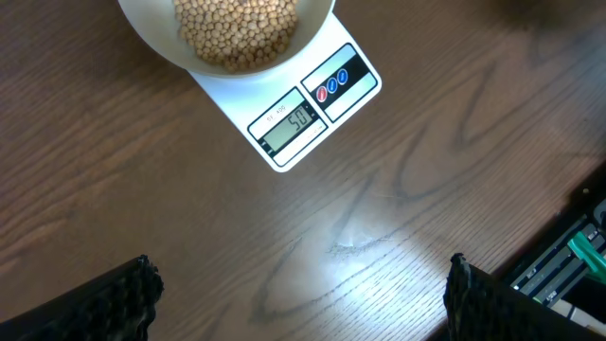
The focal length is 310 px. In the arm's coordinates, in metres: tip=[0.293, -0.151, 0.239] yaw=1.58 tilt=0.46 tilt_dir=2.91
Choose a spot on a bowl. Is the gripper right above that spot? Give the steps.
Bowl: at (156, 24)
Going straight down, the gripper lands at: (278, 199)
Error right in the image ~ -0.105 m
Error up in the image ~ 0.153 m
Image right, in the arm's axes = (cos(yaw), sin(yaw)) = (cos(1.58), sin(1.58)) = (-0.009, 1.000)
Image up, in the arm's axes = (-sin(yaw), cos(yaw)) = (-1.000, -0.009)
Move = error right * image right + error up * image up = -0.105 * (-0.009, 1.000) + 0.153 * (-1.000, -0.009) = (-0.152, -0.106) m
New position = tip + move = (0.293, -0.151) + (-0.152, -0.106) = (0.141, -0.257) m
Length of the move = sqrt((-0.152)**2 + (-0.106)**2) = 0.185 m
Lined up (within 0.02 m)? 0.185 >= 0.02, so no
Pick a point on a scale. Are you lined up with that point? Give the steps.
Scale: at (299, 99)
Going straight down, the gripper lands at: (278, 199)
Error right in the image ~ 0.020 m
Error up in the image ~ 0.105 m
Image right, in the arm's axes = (cos(yaw), sin(yaw)) = (cos(1.58), sin(1.58)) = (-0.009, 1.000)
Image up, in the arm's axes = (-sin(yaw), cos(yaw)) = (-1.000, -0.009)
Move = error right * image right + error up * image up = 0.020 * (-0.009, 1.000) + 0.105 * (-1.000, -0.009) = (-0.105, 0.019) m
New position = tip + move = (0.293, -0.151) + (-0.105, 0.019) = (0.188, -0.132) m
Length of the move = sqrt((-0.105)**2 + 0.019**2) = 0.107 m
Lined up (within 0.02 m)? 0.107 >= 0.02, so no
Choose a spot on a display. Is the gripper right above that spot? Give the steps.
Display: at (297, 119)
Going straight down, the gripper lands at: (278, 199)
Error right in the image ~ 0.019 m
Error up in the image ~ 0.085 m
Image right, in the arm's axes = (cos(yaw), sin(yaw)) = (cos(1.58), sin(1.58)) = (-0.009, 1.000)
Image up, in the arm's axes = (-sin(yaw), cos(yaw)) = (-1.000, -0.009)
Move = error right * image right + error up * image up = 0.019 * (-0.009, 1.000) + 0.085 * (-1.000, -0.009) = (-0.085, 0.018) m
New position = tip + move = (0.293, -0.151) + (-0.085, 0.018) = (0.208, -0.133) m
Length of the move = sqrt((-0.085)**2 + 0.018**2) = 0.087 m
Lined up (within 0.02 m)? 0.087 >= 0.02, so no
